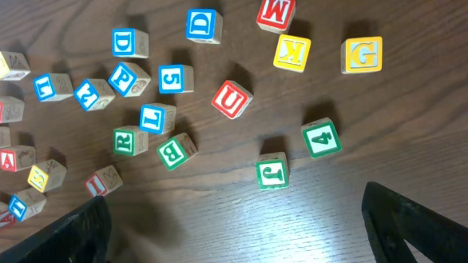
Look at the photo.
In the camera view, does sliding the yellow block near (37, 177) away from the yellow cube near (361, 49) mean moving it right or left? left
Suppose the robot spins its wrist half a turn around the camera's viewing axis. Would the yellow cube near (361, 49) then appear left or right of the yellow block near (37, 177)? left
